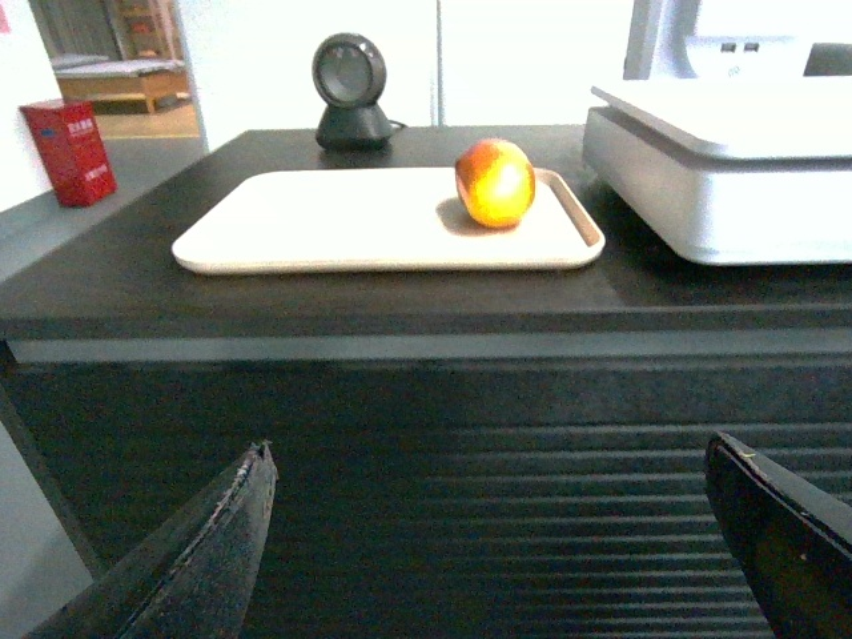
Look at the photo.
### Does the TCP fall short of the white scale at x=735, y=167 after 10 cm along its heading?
Yes

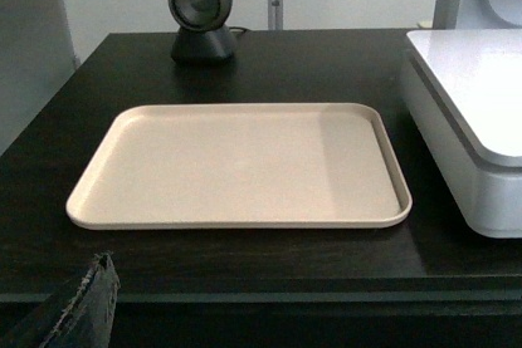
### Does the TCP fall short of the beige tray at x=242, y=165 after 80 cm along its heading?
No

